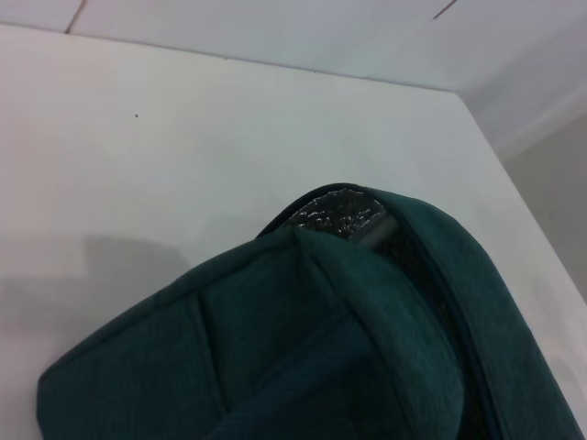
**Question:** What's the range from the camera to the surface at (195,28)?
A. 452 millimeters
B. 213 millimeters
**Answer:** A

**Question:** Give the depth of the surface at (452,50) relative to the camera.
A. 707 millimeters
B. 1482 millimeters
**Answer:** A

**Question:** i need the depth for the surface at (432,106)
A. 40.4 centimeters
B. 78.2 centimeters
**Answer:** B

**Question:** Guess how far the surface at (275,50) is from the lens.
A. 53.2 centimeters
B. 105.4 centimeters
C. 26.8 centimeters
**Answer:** A

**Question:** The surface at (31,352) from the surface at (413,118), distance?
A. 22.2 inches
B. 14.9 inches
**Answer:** A

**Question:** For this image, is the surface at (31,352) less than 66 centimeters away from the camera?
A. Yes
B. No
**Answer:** A

